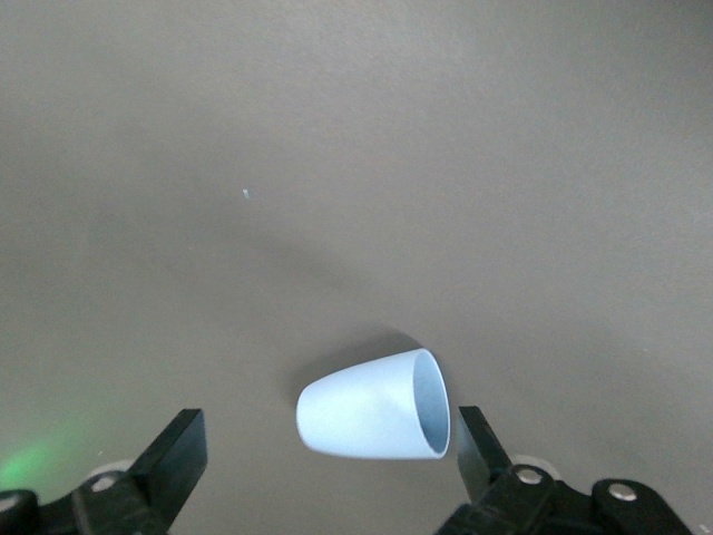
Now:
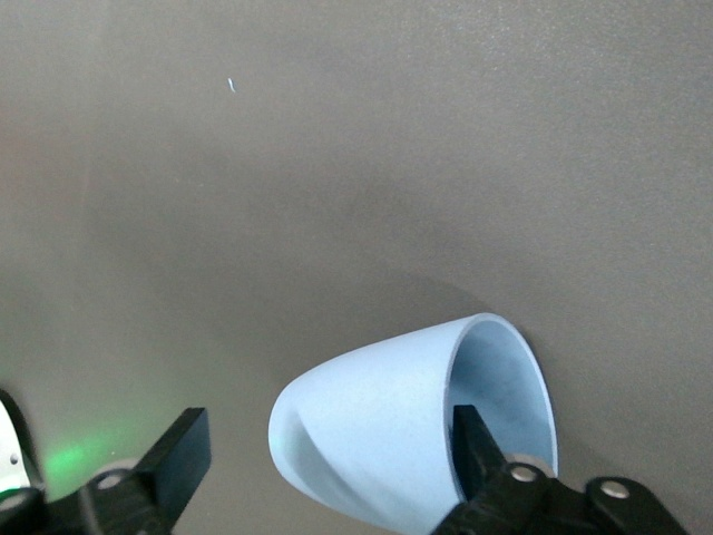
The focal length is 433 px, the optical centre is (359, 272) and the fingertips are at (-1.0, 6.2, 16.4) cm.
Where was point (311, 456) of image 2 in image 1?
[330, 445]
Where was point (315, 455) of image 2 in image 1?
[333, 444]
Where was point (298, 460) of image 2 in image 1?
[323, 448]
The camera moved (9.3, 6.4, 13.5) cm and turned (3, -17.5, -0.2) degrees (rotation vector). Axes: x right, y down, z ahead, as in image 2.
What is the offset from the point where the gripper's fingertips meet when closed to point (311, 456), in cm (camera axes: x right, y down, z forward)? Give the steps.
In image 1: (330, 445)
Lens distortion: small
Corrected for the turn = (330, 445) rotated by (-3, 17.5, 0.2) degrees = (465, 477)
Disparity in x = 465 - 311 = 154 px
Pixels from centre = 465 - 359 = 106 px
Depth = (focal length · move right - pixels from centre · move ahead) / disparity = (433 · 9.3 - 106 · 13.5) / 154 = (4026.9 - 1431) / 154 = 2595.9 / 154 = 16.9 cm
Right of the camera = (x - centre x) · depth / focal length = (311 - 359) · 16.9 / 433 = -1.9 cm
Down from the camera = (y - centre y) · depth / focal length = (456 - 272) · 16.9 / 433 = 7.2 cm
From the fingertips = (right, down, depth) - fingertips = (-1.9, 7.2, 16.9) - (-1.0, 6.2, 16.4) = (-0.9, 1.0, 0.5) cm
If I closed now, would that point be between the fingertips? maybe
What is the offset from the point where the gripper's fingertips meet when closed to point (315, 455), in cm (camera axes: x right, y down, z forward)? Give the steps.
In image 1: (333, 444)
Lens distortion: small
Corrected for the turn = (333, 444) rotated by (-3, 17.5, 0.2) degrees = (468, 477)
Disparity in x = 468 - 315 = 153 px
Pixels from centre = 468 - 359 = 109 px
Depth = (focal length · move right - pixels from centre · move ahead) / disparity = (433 · 9.3 - 109 · 13.5) / 153 = (4026.9 - 1471.5) / 153 = 2555.4 / 153 = 16.7 cm
Right of the camera = (x - centre x) · depth / focal length = (315 - 359) · 16.7 / 433 = -1.7 cm
Down from the camera = (y - centre y) · depth / focal length = (455 - 272) · 16.7 / 433 = 7.1 cm
From the fingertips = (right, down, depth) - fingertips = (-1.7, 7.1, 16.7) - (-1.0, 6.2, 16.4) = (-0.7, 0.9, 0.3) cm
If I closed now, would that point be between the fingertips? yes
